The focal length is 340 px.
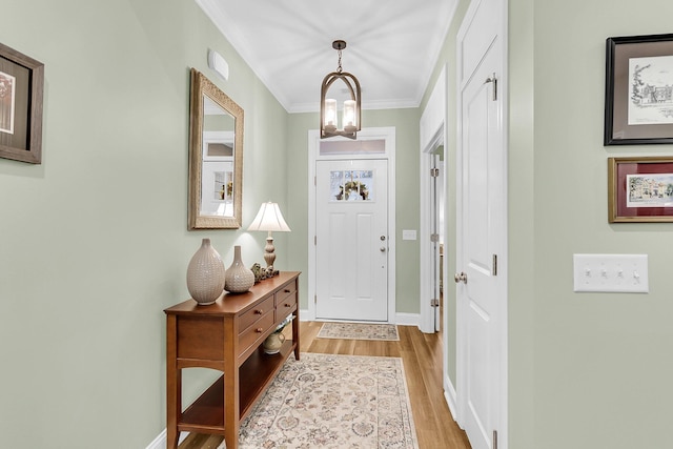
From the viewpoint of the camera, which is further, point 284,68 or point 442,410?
point 284,68

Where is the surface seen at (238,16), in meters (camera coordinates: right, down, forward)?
(-0.70, -1.48, 2.42)

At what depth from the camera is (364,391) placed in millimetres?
2443

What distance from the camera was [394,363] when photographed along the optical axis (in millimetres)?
2949

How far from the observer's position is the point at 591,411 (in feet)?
3.67

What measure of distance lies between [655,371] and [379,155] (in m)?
3.33

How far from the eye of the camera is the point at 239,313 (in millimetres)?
1736

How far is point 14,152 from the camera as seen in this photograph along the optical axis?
1047mm

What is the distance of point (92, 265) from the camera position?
1373 millimetres

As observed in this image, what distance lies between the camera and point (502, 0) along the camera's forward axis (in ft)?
4.43

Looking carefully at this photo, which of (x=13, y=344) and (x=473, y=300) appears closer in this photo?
(x=13, y=344)

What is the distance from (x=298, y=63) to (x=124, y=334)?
8.65ft

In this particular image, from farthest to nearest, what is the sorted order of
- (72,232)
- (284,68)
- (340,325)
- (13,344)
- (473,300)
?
(340,325)
(284,68)
(473,300)
(72,232)
(13,344)

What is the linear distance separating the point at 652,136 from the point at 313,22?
2.20m

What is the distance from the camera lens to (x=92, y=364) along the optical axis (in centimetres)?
137

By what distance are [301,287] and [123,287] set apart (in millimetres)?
2792

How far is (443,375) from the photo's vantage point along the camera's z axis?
104 inches

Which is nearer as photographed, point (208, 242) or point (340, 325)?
point (208, 242)

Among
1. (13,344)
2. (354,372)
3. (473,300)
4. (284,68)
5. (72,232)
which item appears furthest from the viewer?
(284,68)

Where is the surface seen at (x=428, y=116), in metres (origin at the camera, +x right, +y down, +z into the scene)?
(0.91, -1.07, 3.37)

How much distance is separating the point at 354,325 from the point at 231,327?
2563 millimetres

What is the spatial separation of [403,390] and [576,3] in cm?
237

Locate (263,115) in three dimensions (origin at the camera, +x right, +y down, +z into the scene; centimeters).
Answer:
(-73, -109, 340)
